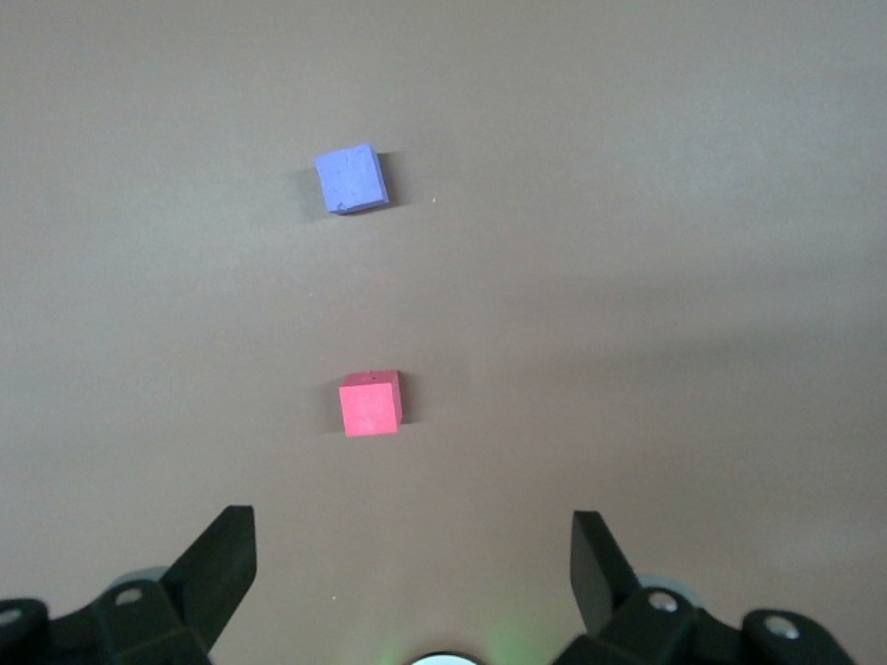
What's the minimum gripper opening that fits around the red-pink cube? I need it in m. Answer in JSON. -> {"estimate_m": 0.066}
Planning a pinch grasp on the block at (x=352, y=183): how wide is it? I need it in m. Answer in JSON. -> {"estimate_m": 0.064}
Between the block at (x=352, y=183) and the red-pink cube at (x=367, y=394), what's the distance? I need it in m. Answer in JSON. -> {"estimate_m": 0.230}
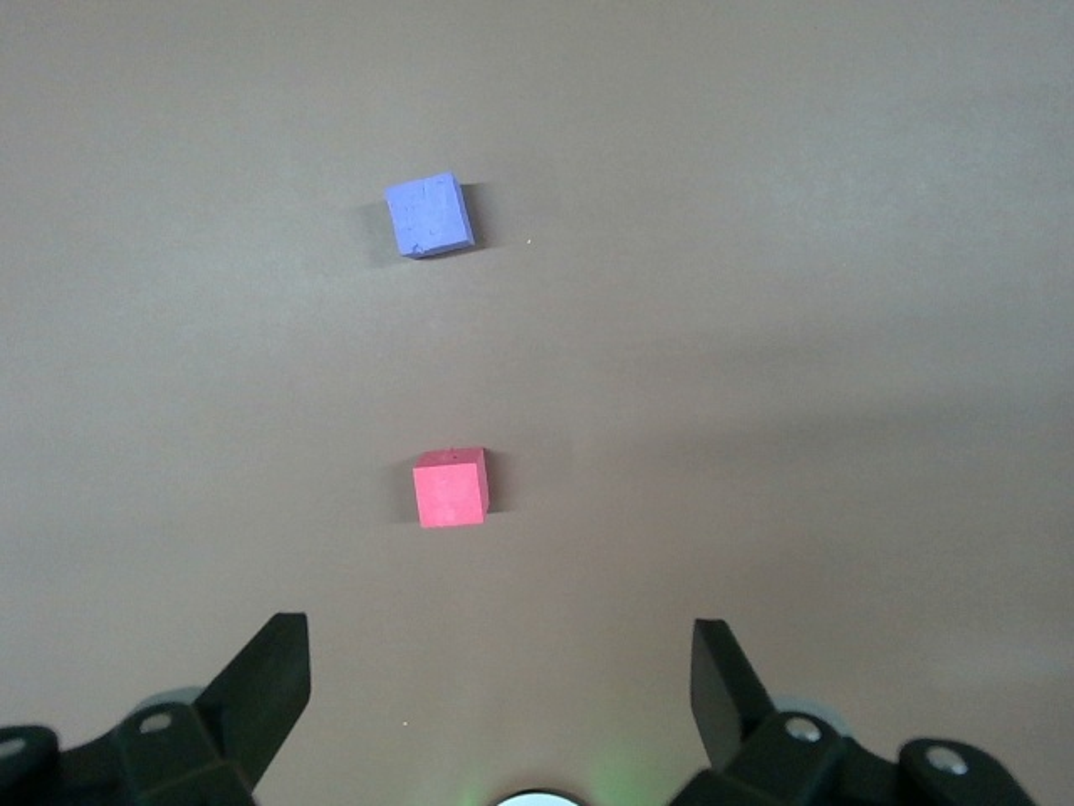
Between the red-pink cube at (x=448, y=477) and the block at (x=430, y=219), what's the distance? I need it in m. Answer in JSON. -> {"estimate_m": 0.232}
